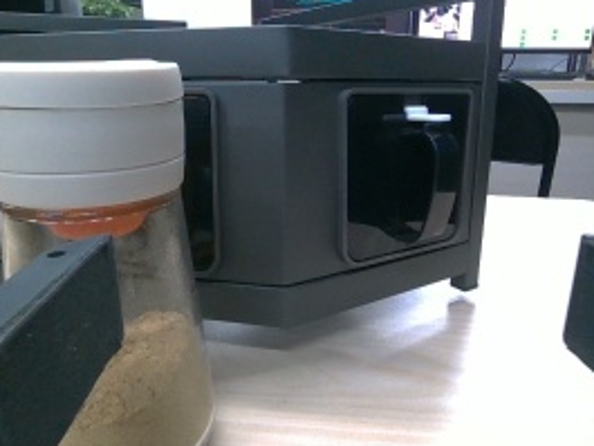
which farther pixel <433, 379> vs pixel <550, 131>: Pixel <550, 131>.
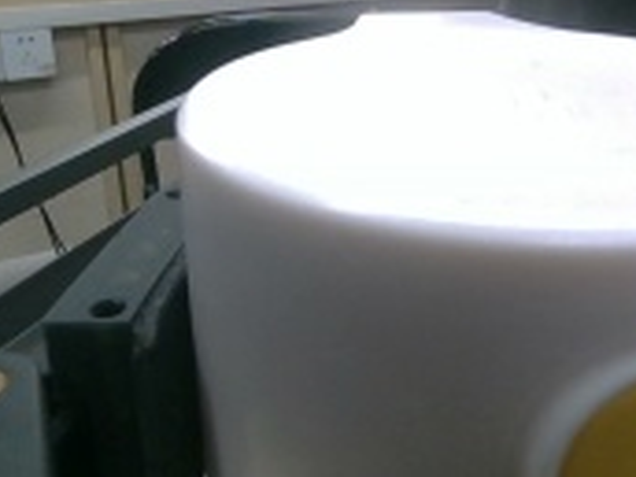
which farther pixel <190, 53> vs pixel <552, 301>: Pixel <190, 53>.
